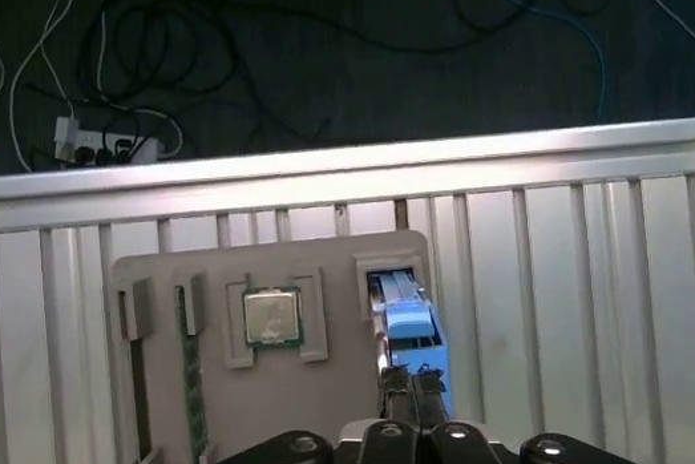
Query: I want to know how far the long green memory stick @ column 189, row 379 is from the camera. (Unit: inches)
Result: 12.5 inches
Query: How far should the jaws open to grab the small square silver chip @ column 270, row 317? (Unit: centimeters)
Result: 3.4 centimeters
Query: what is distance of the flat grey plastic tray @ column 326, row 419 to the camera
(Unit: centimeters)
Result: 33.9 centimeters
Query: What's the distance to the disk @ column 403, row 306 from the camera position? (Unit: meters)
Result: 0.200 meters
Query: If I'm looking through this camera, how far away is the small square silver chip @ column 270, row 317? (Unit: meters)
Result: 0.328 meters
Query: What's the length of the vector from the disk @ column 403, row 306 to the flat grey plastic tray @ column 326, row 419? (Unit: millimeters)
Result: 179 millimeters
